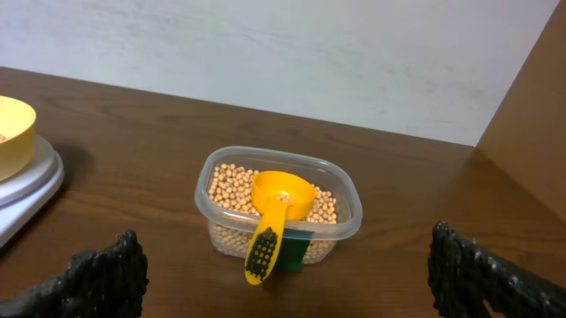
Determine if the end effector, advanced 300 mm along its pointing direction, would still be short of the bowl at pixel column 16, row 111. No.
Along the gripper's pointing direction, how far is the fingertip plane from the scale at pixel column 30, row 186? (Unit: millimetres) 159 mm.
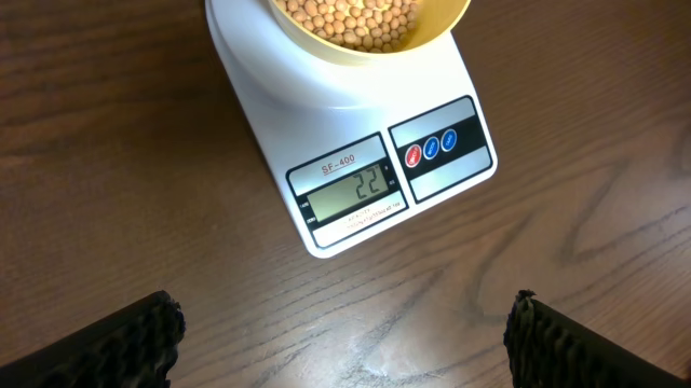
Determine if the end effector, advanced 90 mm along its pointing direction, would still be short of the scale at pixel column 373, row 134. Yes.
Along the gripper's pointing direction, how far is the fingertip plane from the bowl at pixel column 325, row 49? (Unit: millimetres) 112 mm.
